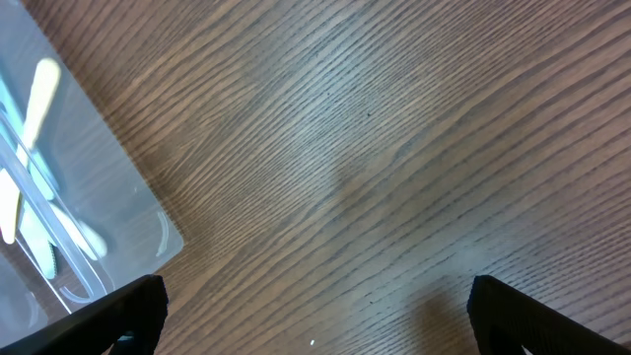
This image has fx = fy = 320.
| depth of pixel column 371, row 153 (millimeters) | 228 |
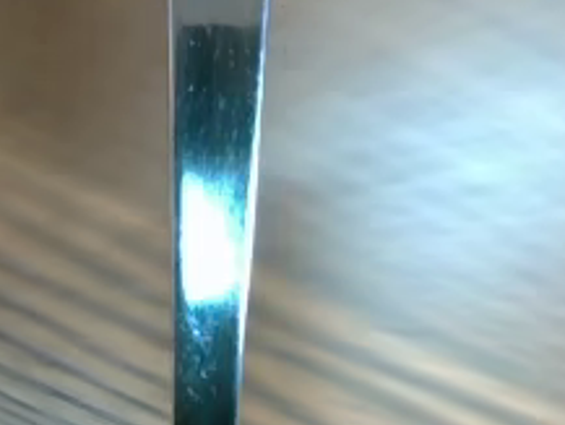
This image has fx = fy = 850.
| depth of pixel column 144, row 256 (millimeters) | 147 |
